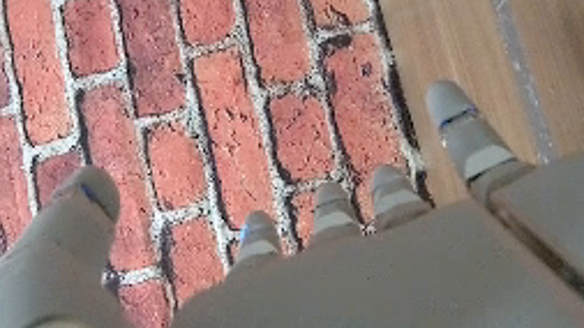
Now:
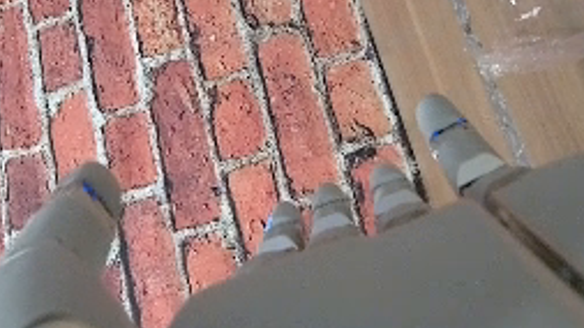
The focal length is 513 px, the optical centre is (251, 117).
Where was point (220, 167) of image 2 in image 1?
[186, 53]
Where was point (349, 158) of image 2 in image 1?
[323, 46]
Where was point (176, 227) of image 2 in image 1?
[138, 114]
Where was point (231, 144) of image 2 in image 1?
[198, 29]
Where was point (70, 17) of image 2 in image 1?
out of view
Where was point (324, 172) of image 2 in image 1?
[295, 60]
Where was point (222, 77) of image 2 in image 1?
out of view
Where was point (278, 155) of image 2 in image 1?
[247, 42]
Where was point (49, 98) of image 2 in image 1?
out of view
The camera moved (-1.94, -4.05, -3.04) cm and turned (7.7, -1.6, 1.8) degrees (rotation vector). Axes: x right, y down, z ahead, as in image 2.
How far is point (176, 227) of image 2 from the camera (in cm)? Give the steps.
Same point in image 1: (138, 114)
Lens distortion: small, but non-square pixels can throw off triangulation
Depth ≈ 58.9 cm
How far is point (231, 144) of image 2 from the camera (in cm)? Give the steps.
Same point in image 1: (198, 29)
Lens distortion: small, but non-square pixels can throw off triangulation
Depth ≈ 59.7 cm
